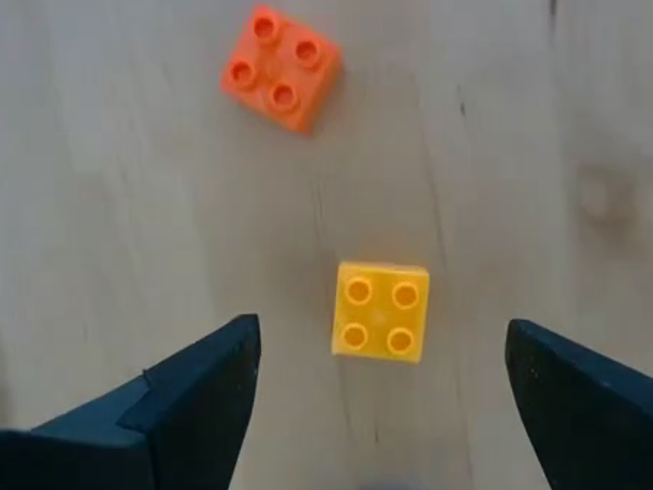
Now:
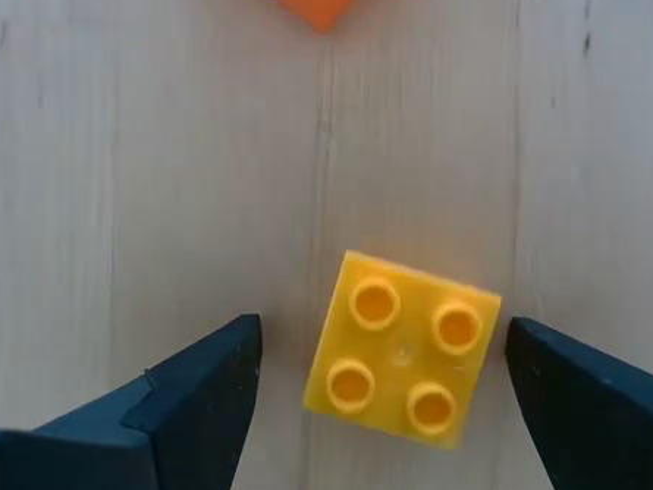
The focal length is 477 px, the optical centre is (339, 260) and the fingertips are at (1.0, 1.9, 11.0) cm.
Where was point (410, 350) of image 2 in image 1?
[383, 312]
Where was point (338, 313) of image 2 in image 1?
[340, 301]
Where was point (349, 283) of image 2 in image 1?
[343, 282]
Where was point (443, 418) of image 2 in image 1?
[407, 345]
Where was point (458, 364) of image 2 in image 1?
[411, 314]
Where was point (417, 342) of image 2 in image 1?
[386, 307]
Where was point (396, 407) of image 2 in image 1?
[381, 343]
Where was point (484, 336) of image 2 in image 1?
[423, 297]
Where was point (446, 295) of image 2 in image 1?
[396, 278]
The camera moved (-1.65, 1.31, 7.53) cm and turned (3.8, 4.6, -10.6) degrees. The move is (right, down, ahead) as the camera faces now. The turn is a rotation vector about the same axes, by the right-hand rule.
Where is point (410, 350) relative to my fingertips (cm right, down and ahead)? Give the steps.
Match in image 1: (383, 312)
Lens distortion: small
Corrected for the turn = (383, 312) rotated by (-3.8, -4.6, 10.6) degrees = (332, 348)
Shift in x = 332 − 410 = -78 px
Pixels from centre = 332 − 339 = -7 px
Depth = (focal length × move right − pixels from centre × move ahead) / shift = (477 × (-1.65) − (-7) × 7.53) / (-78) = (-787.05 − (-52.71)) / (-78) = -734.34 / (-78) = 9.4 cm
Right of the camera = (x − centre x) × depth / focal length = (410 − 339) × 9.4 / 477 = 1.4 cm
Down from the camera = (y − centre y) × depth / focal length = (350 − 260) × 9.4 / 477 = 1.8 cm
Offset = (right, down, depth) − fingertips = (1.4, 1.8, 9.4) − (1.0, 1.9, 11.0) = (0.4, -0.1, -1.6) cm
If I closed now, would that point be between the fingertips? yes
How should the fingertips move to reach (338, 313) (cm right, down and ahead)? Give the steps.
Match in image 1: (340, 301)
Lens distortion: small
Corrected for the turn = (340, 301) rotated by (-3.8, -4.6, 10.6) degrees = (291, 329)
Shift in x = 291 − 338 = -47 px
Pixels from centre = 291 − 339 = -48 px
Depth = (focal length × move right − pixels from centre × move ahead) / shift = (477 × (-1.65) − (-48) × 7.53) / (-47) = (-787.05 − (-361.44)) / (-47) = -425.61 / (-47) = 9.1 cm
Right of the camera = (x − centre x) × depth / focal length = (338 − 339) × 9.1 / 477 = 0.0 cm
Down from the camera = (y − centre y) × depth / focal length = (313 − 260) × 9.1 / 477 = 1.0 cm
Offset = (right, down, depth) − fingertips = (0.0, 1.0, 9.1) − (1.0, 1.9, 11.0) = (-1.0, -0.9, -1.9) cm
If I closed now, would that point be between the fingertips? maybe
